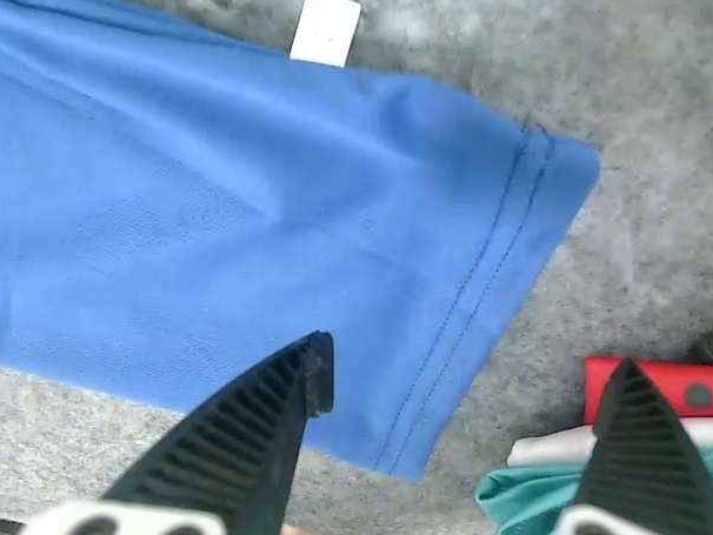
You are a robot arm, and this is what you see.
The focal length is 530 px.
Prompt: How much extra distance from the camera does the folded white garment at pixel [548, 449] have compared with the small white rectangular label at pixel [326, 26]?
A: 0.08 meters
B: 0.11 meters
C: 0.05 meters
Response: C

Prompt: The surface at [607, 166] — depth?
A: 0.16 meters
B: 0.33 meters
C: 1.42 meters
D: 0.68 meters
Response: A

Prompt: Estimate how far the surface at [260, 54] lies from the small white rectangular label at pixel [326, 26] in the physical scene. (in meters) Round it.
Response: 0.02 meters

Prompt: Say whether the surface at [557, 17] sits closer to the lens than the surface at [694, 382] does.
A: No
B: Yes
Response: B

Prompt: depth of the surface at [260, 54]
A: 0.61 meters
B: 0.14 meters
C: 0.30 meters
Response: B

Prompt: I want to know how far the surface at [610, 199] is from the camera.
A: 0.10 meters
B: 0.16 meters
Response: B

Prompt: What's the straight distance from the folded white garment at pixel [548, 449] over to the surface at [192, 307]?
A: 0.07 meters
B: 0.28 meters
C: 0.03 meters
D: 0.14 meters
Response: D

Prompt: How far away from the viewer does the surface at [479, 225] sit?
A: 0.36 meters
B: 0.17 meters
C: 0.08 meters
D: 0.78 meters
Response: B

